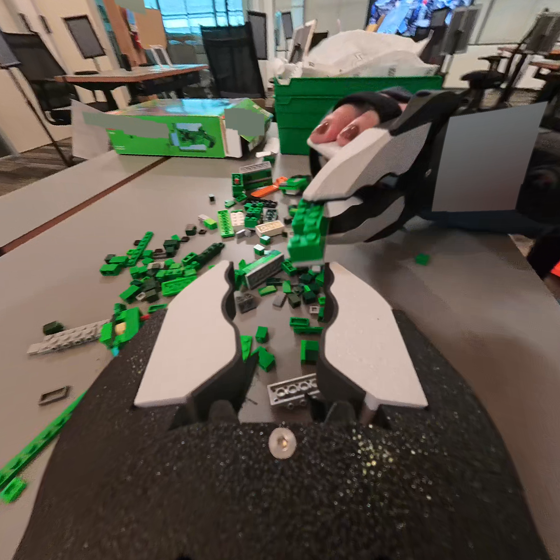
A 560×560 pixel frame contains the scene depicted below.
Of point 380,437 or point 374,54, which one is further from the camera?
point 374,54

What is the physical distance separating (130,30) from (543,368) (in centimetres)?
412.1

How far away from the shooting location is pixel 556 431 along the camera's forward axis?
141mm

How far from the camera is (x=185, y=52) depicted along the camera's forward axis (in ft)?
13.241

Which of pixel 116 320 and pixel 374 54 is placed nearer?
pixel 116 320

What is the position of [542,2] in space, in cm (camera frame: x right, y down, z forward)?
(413.0, -436.9, 370.3)

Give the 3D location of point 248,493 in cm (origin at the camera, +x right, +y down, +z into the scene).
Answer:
(-0.6, 3.9, 4.3)

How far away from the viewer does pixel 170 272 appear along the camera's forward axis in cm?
23.8

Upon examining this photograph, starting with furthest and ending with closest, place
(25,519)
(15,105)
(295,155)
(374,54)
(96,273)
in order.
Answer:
(15,105) > (295,155) > (374,54) > (96,273) > (25,519)

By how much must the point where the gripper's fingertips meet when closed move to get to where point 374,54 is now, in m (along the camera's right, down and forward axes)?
(0.158, -0.370, 0.252)

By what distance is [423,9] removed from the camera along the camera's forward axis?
12.362 feet

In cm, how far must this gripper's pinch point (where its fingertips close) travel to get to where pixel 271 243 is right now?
14.5

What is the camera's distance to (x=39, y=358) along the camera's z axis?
0.602 feet

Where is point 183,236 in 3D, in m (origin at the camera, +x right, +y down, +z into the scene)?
(-0.123, -0.056, 0.300)

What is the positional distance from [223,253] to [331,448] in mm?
246

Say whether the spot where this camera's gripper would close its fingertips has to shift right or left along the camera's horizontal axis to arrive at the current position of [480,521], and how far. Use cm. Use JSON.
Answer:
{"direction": "right", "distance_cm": 3.4}

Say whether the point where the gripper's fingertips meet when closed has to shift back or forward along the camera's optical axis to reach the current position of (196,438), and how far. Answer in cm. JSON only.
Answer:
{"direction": "back", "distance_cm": 9.4}

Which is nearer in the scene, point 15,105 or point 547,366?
point 547,366

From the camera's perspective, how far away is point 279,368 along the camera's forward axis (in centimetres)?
17.4

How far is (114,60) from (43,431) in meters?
5.796

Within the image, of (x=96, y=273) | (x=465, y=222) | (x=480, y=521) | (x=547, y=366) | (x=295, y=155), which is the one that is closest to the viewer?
(x=480, y=521)

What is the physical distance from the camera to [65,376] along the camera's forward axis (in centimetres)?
17.3

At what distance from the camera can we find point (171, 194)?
0.387 meters

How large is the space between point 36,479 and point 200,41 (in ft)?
20.778

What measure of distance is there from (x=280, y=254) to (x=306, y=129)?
0.361 metres

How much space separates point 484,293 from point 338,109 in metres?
0.209

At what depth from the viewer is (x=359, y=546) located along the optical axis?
0.038m
